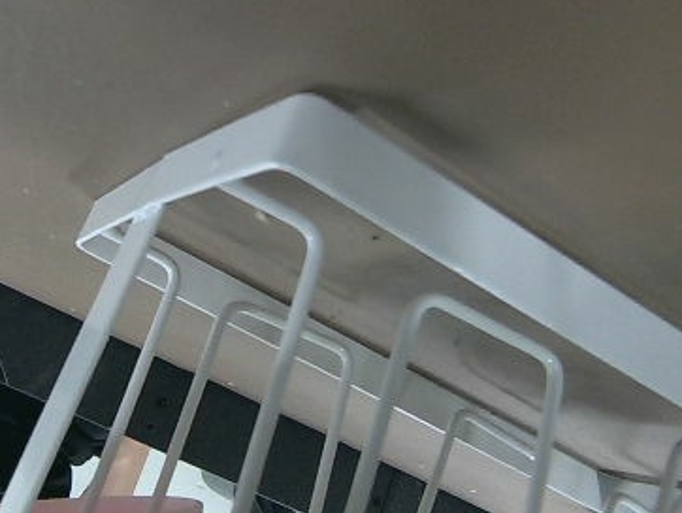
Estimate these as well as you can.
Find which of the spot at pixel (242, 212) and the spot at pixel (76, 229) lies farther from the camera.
Looks like the spot at pixel (76, 229).
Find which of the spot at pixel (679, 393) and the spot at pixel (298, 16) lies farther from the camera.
Looks like the spot at pixel (679, 393).
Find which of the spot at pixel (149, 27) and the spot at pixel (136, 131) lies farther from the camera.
Looks like the spot at pixel (136, 131).
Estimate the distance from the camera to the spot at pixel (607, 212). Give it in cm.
Somewhere near 15.1 centimetres.
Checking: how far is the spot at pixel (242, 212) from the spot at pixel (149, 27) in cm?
Around 7.5 centimetres, point to point.
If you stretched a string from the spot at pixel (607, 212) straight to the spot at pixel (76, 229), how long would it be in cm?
That's roughly 19.1 centimetres.
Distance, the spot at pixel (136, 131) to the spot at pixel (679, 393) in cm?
Around 12.3 centimetres, point to point.
